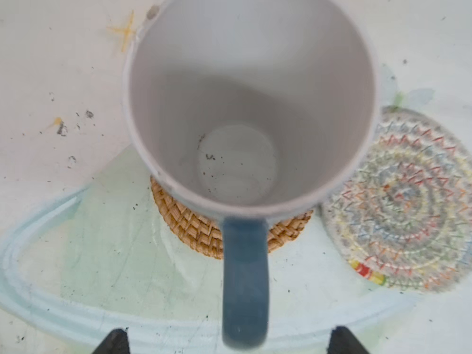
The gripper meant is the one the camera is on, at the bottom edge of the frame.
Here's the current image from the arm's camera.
**Relative to the gripper, is the tan woven coaster at 196,227 on the left? Answer in JSON.**
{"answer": true}

**if the hand moves 0.04 metres straight ahead, does it still fall short of the tan woven coaster at 196,227
Answer in JSON.**
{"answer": true}

